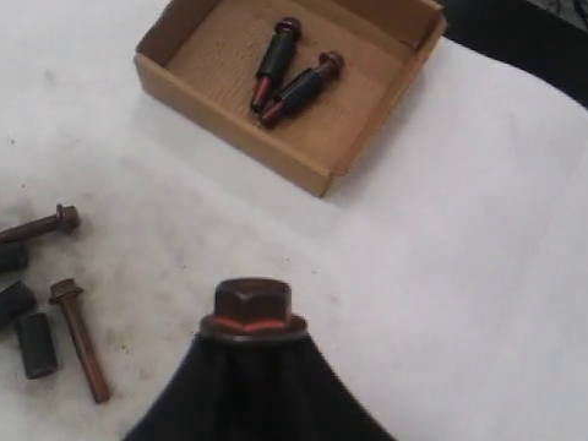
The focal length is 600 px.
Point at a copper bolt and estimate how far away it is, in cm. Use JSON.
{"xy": [65, 290], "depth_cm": 36.0}
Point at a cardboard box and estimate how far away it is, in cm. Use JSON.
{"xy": [199, 56], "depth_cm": 43.8}
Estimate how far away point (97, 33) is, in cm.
44.0
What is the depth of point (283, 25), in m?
0.435
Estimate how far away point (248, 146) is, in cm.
40.0
